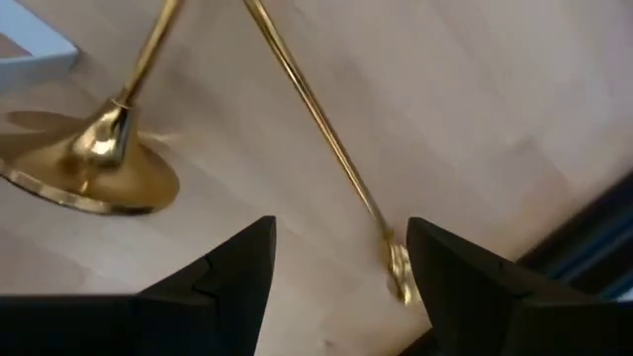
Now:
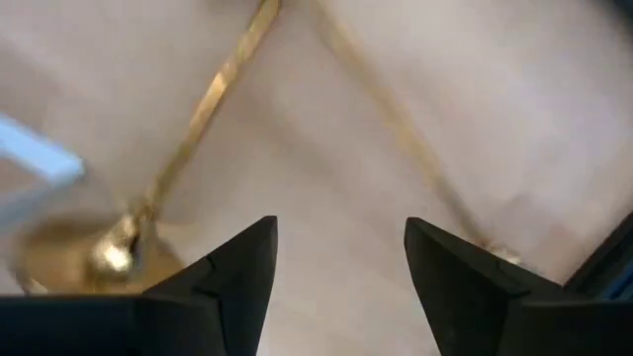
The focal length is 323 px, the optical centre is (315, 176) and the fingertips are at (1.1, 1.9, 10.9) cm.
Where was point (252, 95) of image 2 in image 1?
out of view
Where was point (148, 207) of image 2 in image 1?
[129, 91]
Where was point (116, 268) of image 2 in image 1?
[99, 152]
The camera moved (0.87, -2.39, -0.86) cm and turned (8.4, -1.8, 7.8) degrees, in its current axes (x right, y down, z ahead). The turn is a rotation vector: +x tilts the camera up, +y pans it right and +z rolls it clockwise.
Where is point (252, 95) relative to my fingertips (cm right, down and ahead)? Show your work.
Same point in image 1: out of view, so can't triangulate
Depth ~ 16.0 cm
Right of the camera = (x - centre x) * depth / focal length = (252 - 315) * 16.0 / 323 = -3.1 cm
Down from the camera = (y - centre y) * depth / focal length = (95 - 176) * 16.0 / 323 = -4.0 cm
From the fingertips = (right, down, depth) - fingertips = (-3.1, -4.0, 16.0) - (1.1, 1.9, 10.9) = (-4.2, -5.9, 5.1) cm
Between the fingers? no
